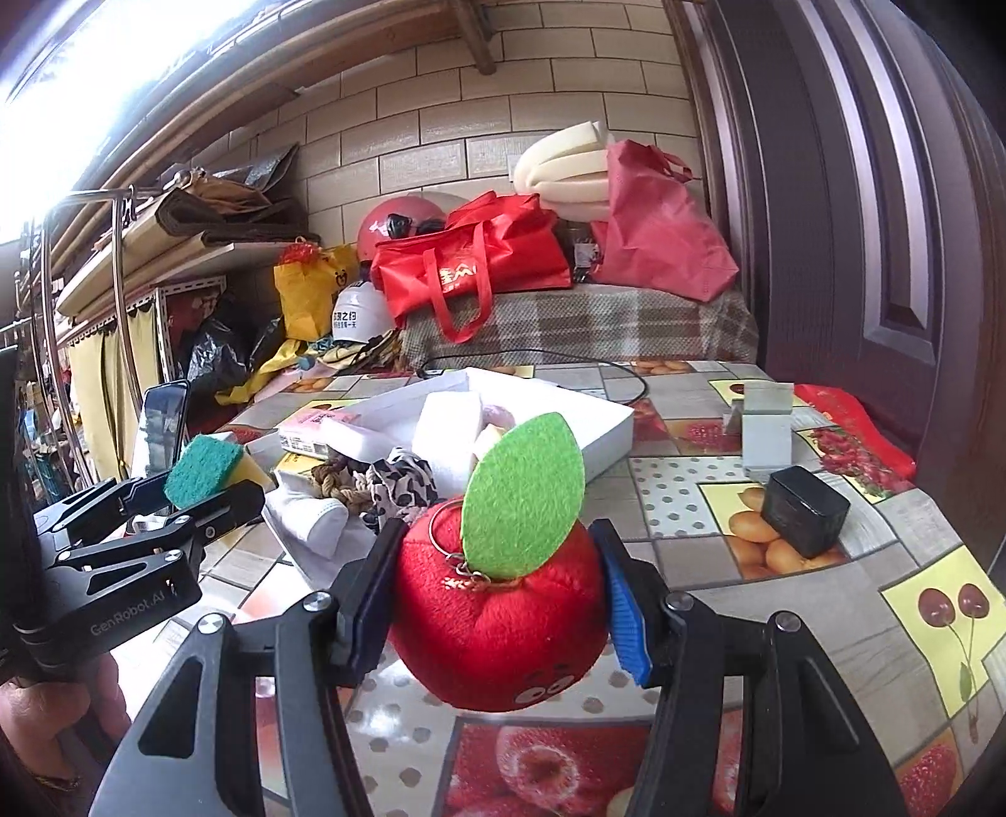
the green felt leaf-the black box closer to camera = the green felt leaf
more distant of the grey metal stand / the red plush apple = the grey metal stand
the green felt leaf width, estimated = 25 millimetres
